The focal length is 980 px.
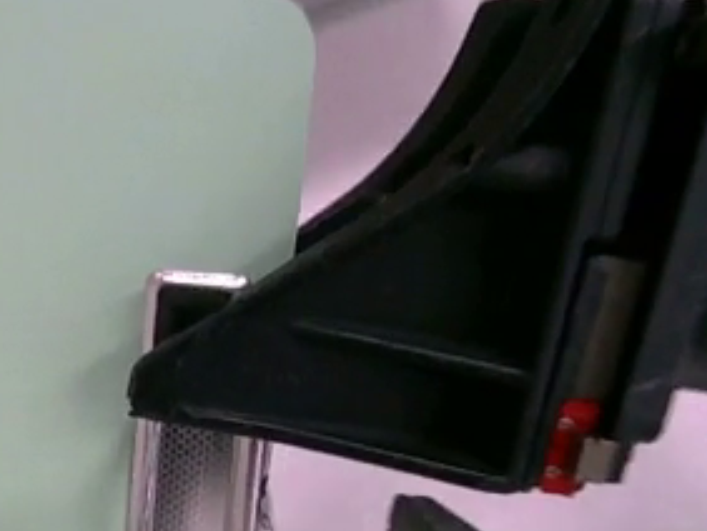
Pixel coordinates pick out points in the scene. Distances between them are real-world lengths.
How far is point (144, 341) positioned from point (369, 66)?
385mm

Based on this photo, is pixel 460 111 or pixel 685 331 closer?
pixel 685 331

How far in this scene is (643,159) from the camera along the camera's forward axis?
0.634 feet

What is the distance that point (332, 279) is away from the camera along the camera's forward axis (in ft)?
0.644

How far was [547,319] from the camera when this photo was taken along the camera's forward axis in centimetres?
19.4

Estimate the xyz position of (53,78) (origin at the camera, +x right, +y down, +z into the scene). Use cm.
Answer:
(-6.1, -3.8, 20.1)

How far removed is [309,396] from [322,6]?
1.344 ft

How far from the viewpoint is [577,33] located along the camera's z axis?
192mm

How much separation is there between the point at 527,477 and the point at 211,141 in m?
0.093

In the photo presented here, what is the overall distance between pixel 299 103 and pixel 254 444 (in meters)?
0.072

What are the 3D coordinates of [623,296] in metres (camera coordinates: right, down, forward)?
(0.050, 0.007, 0.194)

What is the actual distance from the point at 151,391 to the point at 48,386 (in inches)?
0.99

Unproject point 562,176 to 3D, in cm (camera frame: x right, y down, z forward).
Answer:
(3.8, -1.6, 19.4)

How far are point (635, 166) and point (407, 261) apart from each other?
0.044 metres

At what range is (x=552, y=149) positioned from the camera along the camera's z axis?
0.639 ft

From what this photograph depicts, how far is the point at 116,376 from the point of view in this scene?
20.3cm

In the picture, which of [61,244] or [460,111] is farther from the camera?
[460,111]

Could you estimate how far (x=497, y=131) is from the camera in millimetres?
194

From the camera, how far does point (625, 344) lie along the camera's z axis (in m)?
0.196

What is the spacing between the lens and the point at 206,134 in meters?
0.206
